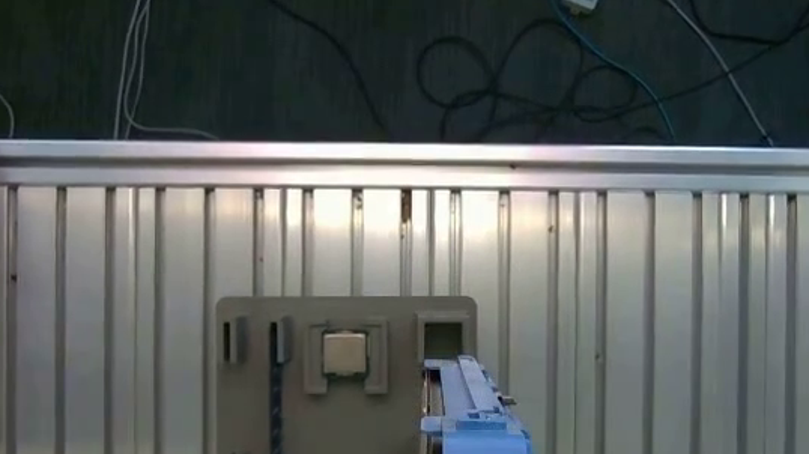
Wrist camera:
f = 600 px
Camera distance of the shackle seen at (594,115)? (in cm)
not in frame
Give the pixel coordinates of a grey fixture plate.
(302,432)
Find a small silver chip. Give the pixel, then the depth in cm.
(348,352), 46.3cm
